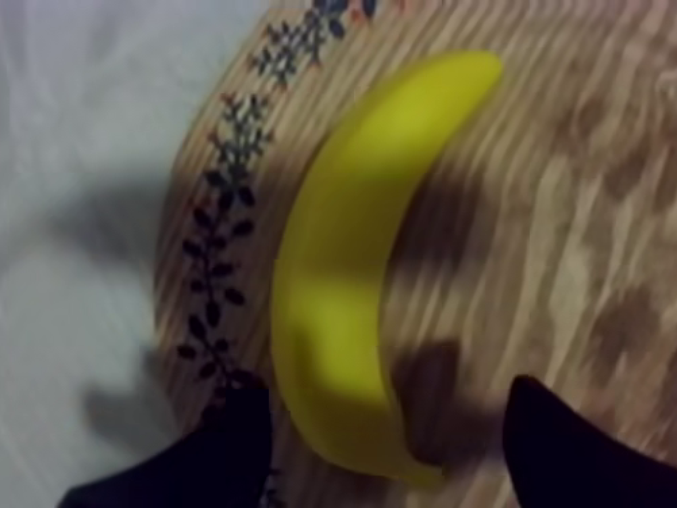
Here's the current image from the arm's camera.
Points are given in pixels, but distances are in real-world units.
Distance from pixel (476, 219) to pixel (470, 458)? Round it.
9 cm
Could you estimate how far pixel (492, 356) is from the camera? Round it.
19 cm
Judging from the image, how far is pixel (676, 46) from pixel (124, 188)? Round it.
23 cm
I want to know how far pixel (492, 356) is from pixel (645, 280). Round it.
7 cm
What is the distance between the camera and pixel (124, 188)? Round it.
20 cm
distance camera pixel (187, 387)
Round it.
19 cm
What's the depth to pixel (645, 280)? Round it.
18 cm
